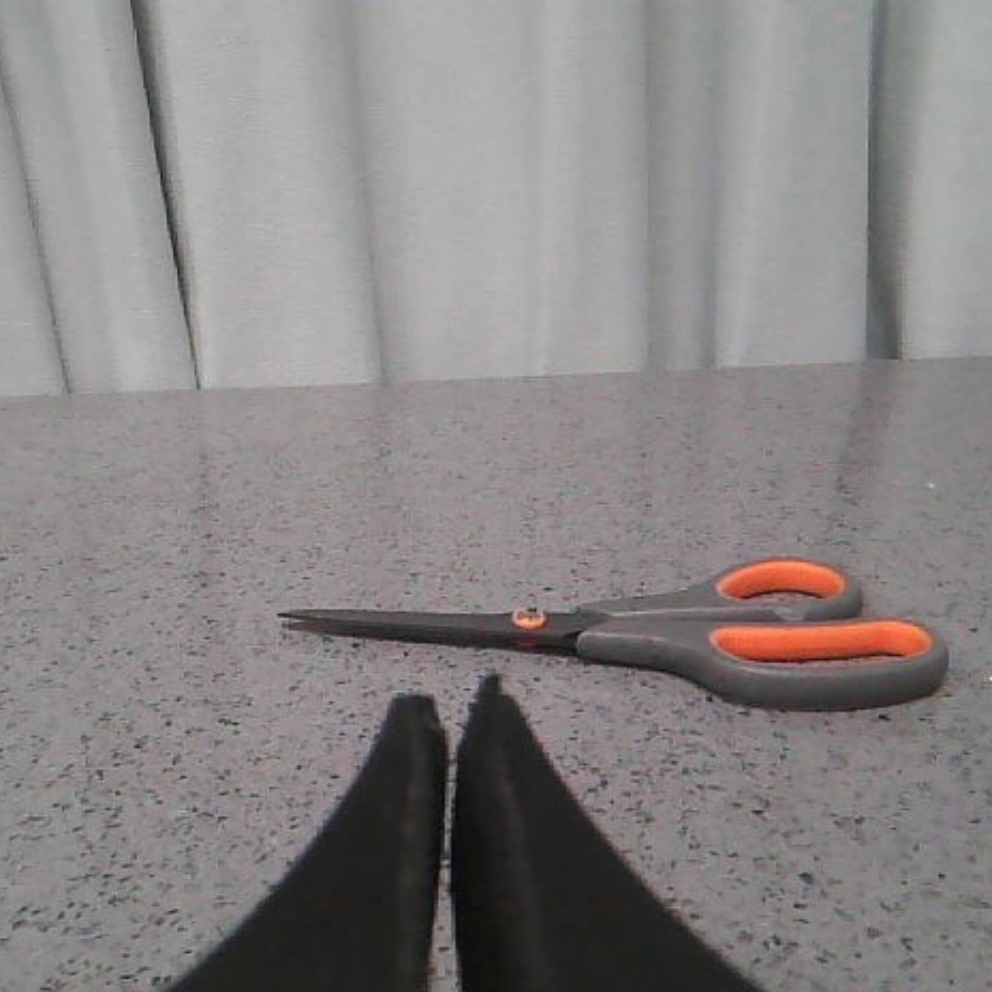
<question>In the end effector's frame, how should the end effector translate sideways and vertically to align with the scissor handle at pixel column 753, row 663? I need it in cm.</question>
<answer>8.8 cm right / 8.4 cm down</answer>
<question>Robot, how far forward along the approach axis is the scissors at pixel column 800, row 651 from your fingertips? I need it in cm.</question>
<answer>~17.9 cm</answer>
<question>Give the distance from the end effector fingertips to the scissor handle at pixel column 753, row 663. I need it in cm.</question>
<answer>~20.2 cm</answer>
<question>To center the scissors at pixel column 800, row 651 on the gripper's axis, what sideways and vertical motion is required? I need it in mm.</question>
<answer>107 mm right / 90 mm down</answer>
